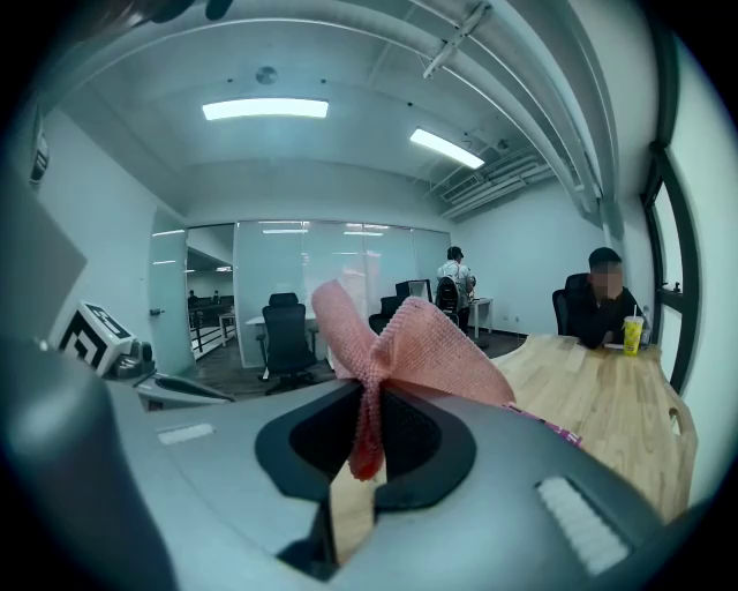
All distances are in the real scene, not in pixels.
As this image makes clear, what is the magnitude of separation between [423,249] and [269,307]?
10.226 feet

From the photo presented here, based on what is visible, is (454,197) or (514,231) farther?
(454,197)

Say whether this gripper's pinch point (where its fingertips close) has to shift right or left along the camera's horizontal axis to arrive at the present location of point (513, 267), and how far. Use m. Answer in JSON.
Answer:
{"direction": "right", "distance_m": 2.607}

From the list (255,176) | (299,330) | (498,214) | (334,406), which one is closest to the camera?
(334,406)

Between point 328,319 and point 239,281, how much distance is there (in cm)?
298.1

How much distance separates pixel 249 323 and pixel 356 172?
126.67 inches

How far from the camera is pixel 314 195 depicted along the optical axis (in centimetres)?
273.0

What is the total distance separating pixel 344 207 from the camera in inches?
115.49

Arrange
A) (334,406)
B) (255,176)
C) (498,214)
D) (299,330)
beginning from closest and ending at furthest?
(334,406)
(299,330)
(255,176)
(498,214)

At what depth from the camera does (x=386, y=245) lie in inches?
129.27

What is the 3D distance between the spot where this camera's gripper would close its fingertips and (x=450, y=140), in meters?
2.59

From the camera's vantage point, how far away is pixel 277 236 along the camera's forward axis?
2.54 metres

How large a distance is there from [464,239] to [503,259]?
1085mm

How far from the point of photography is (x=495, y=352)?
88.11 inches

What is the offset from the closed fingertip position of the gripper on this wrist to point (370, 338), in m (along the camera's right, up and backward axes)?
(0.006, 0.023, -0.004)

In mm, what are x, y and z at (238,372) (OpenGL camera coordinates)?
(-1981, -1177, -2063)

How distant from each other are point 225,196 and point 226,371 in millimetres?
2831

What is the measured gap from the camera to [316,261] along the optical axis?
2777mm

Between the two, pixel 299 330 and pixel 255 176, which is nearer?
pixel 299 330

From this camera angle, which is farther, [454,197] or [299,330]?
[454,197]

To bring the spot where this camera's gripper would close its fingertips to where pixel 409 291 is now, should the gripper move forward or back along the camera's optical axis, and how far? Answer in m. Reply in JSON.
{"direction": "forward", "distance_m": 2.569}

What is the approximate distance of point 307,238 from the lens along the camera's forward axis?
2.73 metres

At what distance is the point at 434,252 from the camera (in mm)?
3706

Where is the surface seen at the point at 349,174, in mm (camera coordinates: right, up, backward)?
(-417, 2276, -2945)

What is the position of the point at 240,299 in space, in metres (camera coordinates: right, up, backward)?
(-2.025, -0.101, -2.299)

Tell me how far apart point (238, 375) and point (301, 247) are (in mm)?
2192

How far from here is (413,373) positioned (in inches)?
3.78
